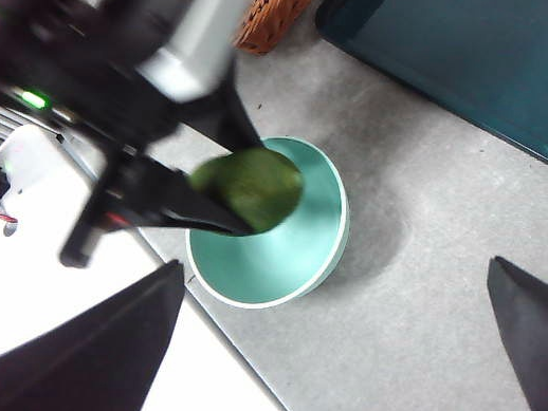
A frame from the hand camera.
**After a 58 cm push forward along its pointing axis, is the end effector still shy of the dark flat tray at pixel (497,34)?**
No

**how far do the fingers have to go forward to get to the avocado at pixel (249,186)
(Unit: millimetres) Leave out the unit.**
141

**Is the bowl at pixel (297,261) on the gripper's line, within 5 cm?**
No

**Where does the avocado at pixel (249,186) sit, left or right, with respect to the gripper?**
left

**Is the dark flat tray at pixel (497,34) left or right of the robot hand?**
right

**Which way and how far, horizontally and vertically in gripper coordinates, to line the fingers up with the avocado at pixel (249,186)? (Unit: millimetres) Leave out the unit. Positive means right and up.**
[-50, -39]

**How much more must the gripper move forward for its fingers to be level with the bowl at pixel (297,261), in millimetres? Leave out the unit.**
200

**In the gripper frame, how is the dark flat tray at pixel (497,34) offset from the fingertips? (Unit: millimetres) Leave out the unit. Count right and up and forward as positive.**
[126, 28, 280]

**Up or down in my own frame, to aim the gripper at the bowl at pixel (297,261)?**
down

